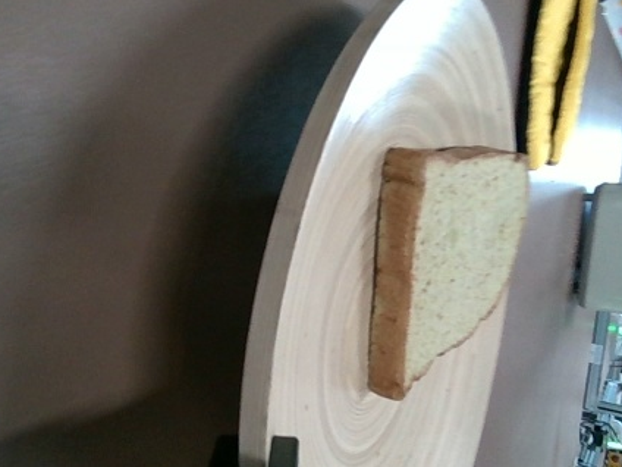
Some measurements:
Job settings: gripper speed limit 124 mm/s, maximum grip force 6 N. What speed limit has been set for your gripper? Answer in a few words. 124 mm/s
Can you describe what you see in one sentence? A thick slice of bread with a brown crust rests on a round, pale wooden plate, with something yellow and black and a grey object in the background.
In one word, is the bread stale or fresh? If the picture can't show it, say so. Unknown
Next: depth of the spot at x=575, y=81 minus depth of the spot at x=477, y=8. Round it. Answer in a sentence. The offset in depth of the spot at x=575, y=81 relative to the spot at x=477, y=8 is 0.38 m.
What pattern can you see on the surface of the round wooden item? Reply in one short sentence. It has curved, ring-like wood grain lines.
